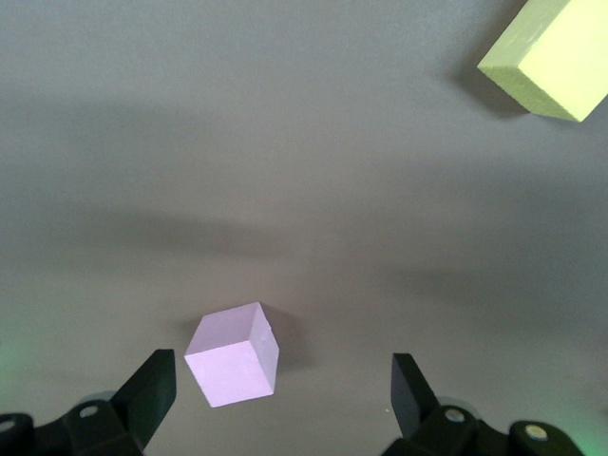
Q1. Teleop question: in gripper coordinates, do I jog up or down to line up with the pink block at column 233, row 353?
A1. down

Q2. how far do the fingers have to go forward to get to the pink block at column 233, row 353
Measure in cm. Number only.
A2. 13.3

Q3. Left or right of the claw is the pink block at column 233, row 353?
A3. left

